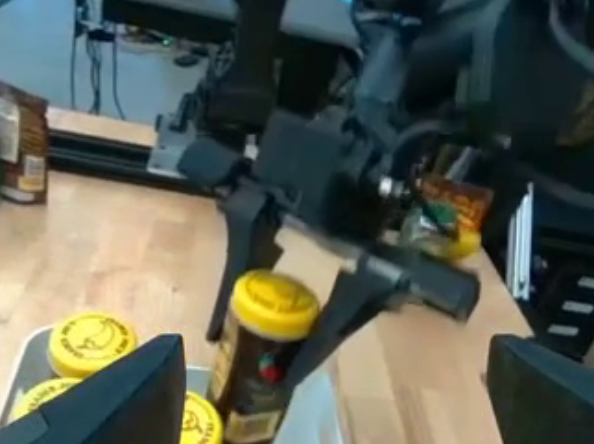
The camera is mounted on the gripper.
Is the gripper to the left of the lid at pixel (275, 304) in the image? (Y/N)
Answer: N
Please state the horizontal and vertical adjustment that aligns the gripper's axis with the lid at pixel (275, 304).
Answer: left by 1.3 cm; down by 6.9 cm
